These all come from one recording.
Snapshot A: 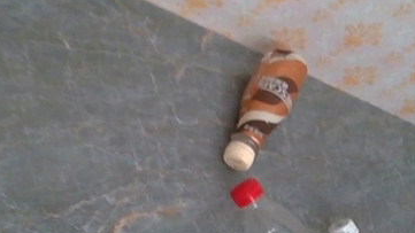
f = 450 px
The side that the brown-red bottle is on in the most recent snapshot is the right.
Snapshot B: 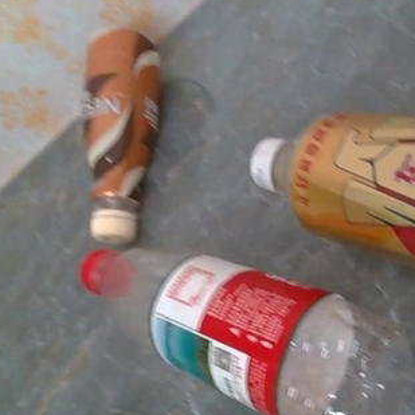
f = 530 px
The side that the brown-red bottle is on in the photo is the left.
